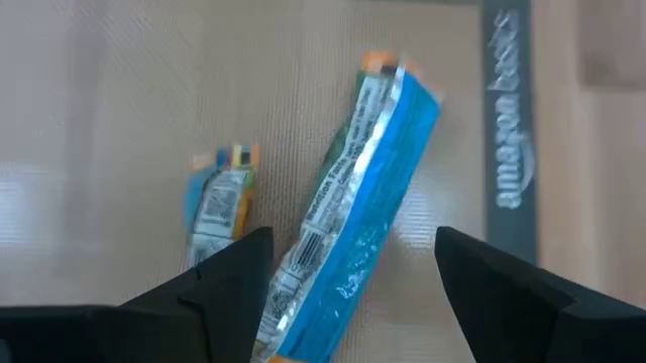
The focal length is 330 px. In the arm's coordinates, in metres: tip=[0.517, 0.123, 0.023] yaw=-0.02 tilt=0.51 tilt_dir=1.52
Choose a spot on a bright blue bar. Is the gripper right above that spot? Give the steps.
Bright blue bar: pixel (364, 202)
Where the gripper would land: (349, 238)
Gap right in the image ≈ 0.006 m
Gap up in the image ≈ 0.014 m
Image right, in the arm's axes = (cos(yaw), sin(yaw)) = (cos(-0.02), sin(-0.02)) = (1.000, -0.020)
Image up, in the arm's axes = (-sin(yaw), cos(yaw)) = (0.020, 1.000)
Move = gap right * image right + gap up * image up = 0.006 * (1.000, -0.020) + 0.014 * (0.020, 1.000) = (0.006, 0.014) m
New position = tip + move = (0.517, 0.123) + (0.006, 0.014) = (0.523, 0.137) m
Length of the move = sqrt(0.006^2 + 0.014^2) = 0.015 m
Lined up (within 0.02 m)? 0.015 < 0.02, so yes
